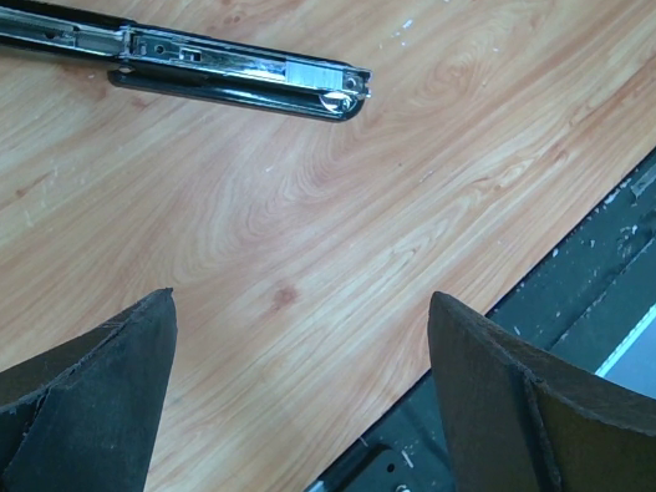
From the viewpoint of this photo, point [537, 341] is 43.8 centimeters away.
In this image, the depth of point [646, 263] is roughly 49.2 centimeters.
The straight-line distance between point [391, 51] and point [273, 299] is 18.1 centimeters.
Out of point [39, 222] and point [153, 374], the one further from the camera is point [39, 222].
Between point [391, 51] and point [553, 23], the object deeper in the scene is point [553, 23].
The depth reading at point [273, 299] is 33.4 centimeters.
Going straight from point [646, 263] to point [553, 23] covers 23.0 centimeters.
